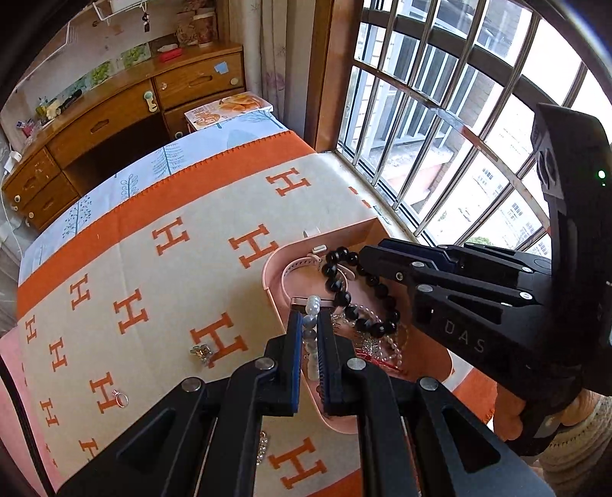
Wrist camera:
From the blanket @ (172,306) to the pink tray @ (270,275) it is 121 mm.
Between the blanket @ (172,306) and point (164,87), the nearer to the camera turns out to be the blanket @ (172,306).
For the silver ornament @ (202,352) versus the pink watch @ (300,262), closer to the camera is the silver ornament.
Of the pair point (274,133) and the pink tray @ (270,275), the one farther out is point (274,133).
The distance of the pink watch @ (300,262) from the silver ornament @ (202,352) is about 136 mm.
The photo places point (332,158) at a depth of 873 mm.
